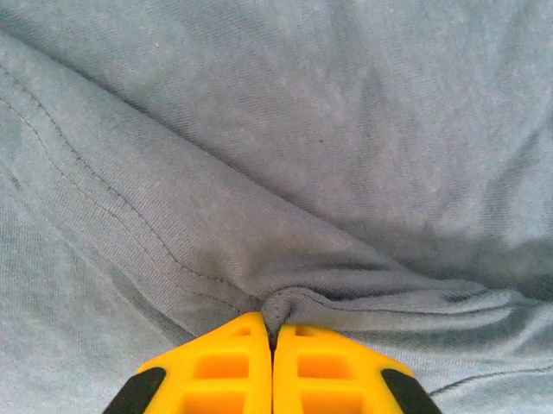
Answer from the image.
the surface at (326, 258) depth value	3.6 inches
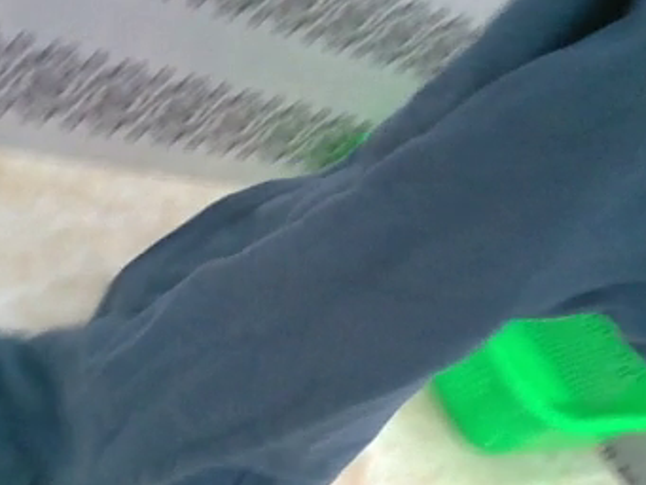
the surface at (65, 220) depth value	23.1 inches
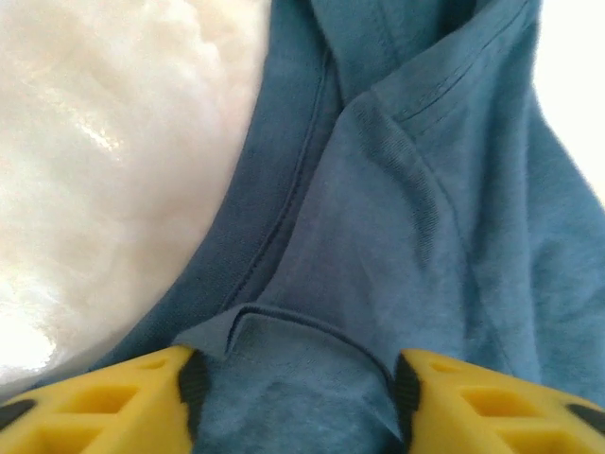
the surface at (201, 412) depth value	4.1 inches
